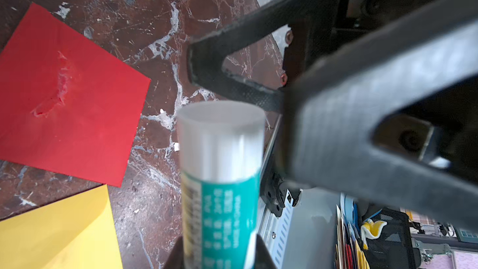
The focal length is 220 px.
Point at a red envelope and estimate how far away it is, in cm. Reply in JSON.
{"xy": [52, 112], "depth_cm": 16.9}
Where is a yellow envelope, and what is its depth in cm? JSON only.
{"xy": [37, 265], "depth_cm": 14.8}
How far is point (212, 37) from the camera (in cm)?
8.4
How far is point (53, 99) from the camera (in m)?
0.170
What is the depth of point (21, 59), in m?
0.160
